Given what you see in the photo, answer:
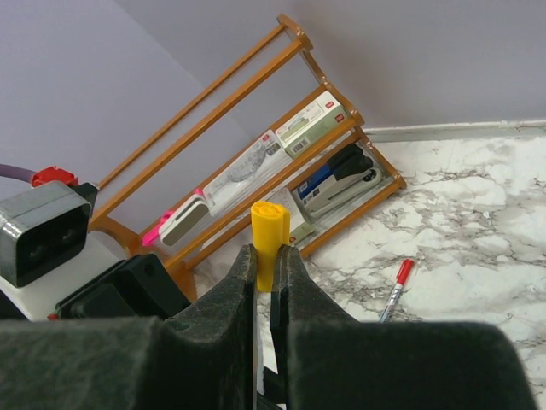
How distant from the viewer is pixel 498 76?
522 millimetres

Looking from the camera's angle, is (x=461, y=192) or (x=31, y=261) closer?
(x=31, y=261)

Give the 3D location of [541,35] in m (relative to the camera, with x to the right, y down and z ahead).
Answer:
(0.335, -0.212, 0.444)

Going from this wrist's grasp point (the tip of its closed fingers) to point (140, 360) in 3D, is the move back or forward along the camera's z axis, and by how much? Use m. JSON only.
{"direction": "back", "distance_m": 0.117}

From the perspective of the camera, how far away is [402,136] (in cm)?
70.8

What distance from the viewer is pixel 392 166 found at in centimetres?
63.2

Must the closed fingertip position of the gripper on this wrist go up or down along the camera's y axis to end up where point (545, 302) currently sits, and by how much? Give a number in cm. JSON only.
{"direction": "down", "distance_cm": 9.9}

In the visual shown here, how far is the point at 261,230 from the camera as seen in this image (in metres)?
0.134

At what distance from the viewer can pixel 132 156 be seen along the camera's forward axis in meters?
0.641

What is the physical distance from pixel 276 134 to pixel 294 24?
16.9 cm

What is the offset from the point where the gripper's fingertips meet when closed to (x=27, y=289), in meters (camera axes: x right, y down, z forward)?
(-0.124, 0.023, 0.041)

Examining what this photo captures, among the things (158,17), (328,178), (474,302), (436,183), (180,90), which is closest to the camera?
(474,302)

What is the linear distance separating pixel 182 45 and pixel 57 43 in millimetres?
231

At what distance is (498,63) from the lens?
50.4cm

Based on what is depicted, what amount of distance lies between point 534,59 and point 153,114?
0.706 meters

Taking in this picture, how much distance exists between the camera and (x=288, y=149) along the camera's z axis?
591mm

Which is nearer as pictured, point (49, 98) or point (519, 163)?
point (519, 163)

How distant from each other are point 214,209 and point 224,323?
1.957 feet

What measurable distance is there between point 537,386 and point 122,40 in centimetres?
89.1

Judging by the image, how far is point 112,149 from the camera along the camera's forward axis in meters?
0.770

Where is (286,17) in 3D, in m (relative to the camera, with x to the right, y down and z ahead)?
(0.020, -0.277, 0.547)

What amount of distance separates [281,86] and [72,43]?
15.74 inches

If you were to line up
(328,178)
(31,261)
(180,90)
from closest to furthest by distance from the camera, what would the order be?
(31,261) → (328,178) → (180,90)

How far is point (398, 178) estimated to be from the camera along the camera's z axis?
2.019 feet

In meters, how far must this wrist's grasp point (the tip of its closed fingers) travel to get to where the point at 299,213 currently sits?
0.539

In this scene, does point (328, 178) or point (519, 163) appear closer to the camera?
point (519, 163)

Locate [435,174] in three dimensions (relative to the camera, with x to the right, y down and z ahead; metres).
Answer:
(0.277, -0.052, 0.617)
